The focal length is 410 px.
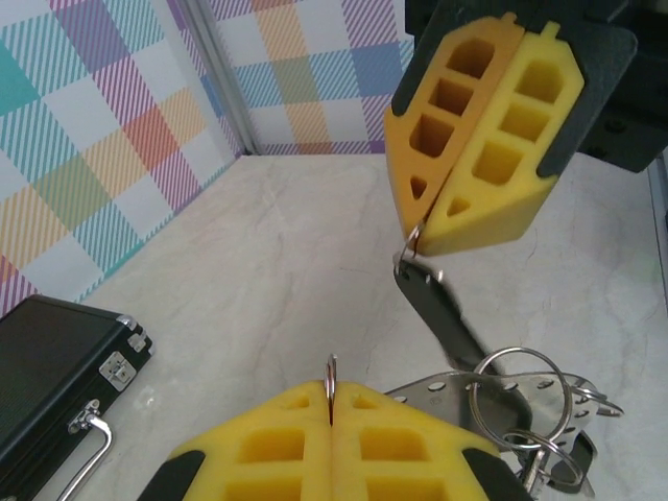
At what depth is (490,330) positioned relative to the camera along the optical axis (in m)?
0.394

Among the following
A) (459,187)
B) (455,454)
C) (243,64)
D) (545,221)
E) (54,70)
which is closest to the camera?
(455,454)

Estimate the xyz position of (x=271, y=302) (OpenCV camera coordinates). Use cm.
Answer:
(-6.9, 6.2, 50.5)

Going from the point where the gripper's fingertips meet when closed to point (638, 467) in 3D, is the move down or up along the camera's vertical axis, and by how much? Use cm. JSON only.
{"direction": "down", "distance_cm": 11.3}

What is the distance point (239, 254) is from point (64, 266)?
275 mm

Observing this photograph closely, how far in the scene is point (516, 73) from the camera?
4.19 inches

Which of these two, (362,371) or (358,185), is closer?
(362,371)

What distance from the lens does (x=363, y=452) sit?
0.069 m

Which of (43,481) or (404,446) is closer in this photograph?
(404,446)

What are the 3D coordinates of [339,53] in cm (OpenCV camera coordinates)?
(2.1, -35.6, 73.2)

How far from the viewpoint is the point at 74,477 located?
374 mm

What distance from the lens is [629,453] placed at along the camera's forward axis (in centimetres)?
28.8

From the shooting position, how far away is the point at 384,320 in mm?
437

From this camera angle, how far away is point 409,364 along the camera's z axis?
388mm

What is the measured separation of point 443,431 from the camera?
0.068 metres

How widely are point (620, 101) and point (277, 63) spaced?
0.762 meters

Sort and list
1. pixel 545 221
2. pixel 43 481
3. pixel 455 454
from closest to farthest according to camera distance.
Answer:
pixel 455 454 → pixel 43 481 → pixel 545 221

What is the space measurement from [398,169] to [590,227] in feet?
1.472

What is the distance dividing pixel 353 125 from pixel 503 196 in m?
0.749

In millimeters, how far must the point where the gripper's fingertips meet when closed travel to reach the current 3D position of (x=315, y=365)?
333

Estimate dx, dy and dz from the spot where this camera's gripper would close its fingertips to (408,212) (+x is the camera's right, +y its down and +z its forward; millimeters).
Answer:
(22, -46, 22)

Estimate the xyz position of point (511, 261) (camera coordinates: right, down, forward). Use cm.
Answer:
(20.5, 1.1, 45.6)

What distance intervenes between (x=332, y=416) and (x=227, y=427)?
1.9 cm

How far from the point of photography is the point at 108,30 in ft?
2.140

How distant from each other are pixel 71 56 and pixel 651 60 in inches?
28.52

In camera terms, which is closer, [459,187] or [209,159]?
[459,187]

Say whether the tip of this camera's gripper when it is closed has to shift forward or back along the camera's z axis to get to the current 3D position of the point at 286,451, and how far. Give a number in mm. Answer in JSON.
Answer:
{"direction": "back", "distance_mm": 20}
